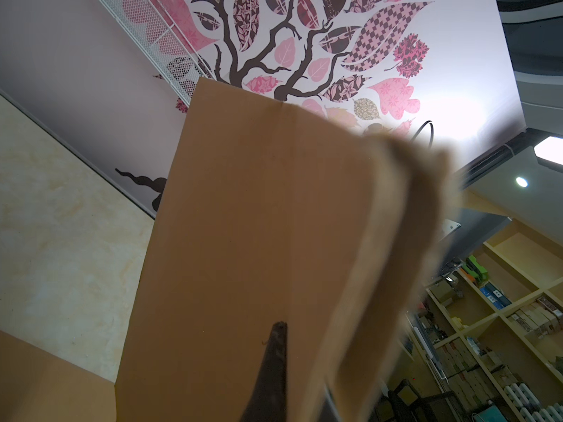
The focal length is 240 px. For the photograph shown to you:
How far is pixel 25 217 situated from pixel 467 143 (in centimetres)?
99.5

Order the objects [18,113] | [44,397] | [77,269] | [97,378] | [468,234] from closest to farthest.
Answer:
[44,397] → [97,378] → [77,269] → [18,113] → [468,234]

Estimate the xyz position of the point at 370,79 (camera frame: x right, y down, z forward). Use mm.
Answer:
(218, -301, 561)

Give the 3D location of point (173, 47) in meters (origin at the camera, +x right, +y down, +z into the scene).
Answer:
(-0.237, -0.336, 0.511)

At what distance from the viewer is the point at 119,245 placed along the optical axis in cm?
50.6

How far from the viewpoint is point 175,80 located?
0.540 metres

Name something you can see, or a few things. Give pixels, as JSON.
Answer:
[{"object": "file bag", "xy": [256, 237]}]

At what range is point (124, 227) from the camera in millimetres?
539

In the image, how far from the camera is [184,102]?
0.537 metres

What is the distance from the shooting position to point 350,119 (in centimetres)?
60.4

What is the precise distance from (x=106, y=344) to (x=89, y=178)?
1.120 feet

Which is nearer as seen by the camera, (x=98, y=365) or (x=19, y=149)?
(x=98, y=365)

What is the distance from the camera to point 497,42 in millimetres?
532

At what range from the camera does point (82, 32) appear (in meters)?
0.488

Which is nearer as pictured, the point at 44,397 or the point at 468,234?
the point at 44,397

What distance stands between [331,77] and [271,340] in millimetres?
599

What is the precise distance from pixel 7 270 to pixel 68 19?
0.467 meters

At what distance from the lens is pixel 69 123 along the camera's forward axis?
57.0cm
